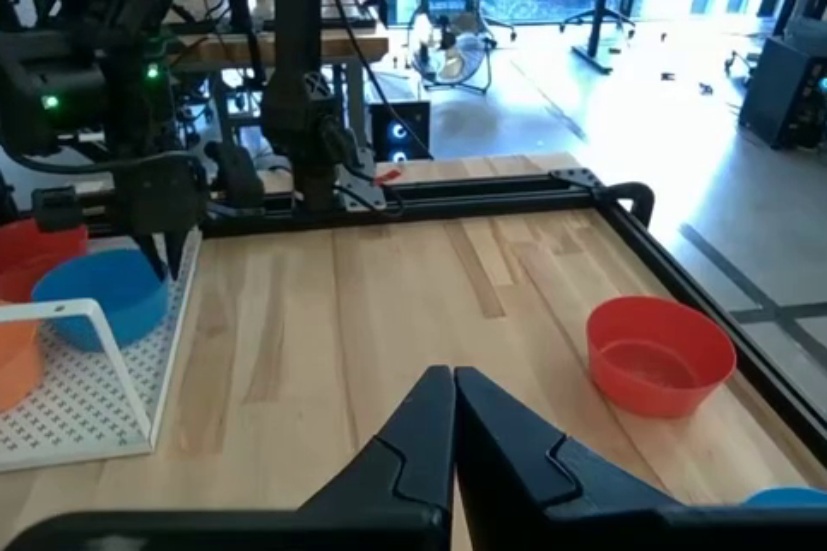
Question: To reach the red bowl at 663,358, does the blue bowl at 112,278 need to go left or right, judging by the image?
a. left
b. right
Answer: b

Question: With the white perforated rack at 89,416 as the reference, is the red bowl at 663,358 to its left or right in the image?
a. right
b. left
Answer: a

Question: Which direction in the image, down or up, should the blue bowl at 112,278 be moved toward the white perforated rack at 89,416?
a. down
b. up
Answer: a

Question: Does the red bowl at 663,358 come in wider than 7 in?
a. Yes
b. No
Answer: b

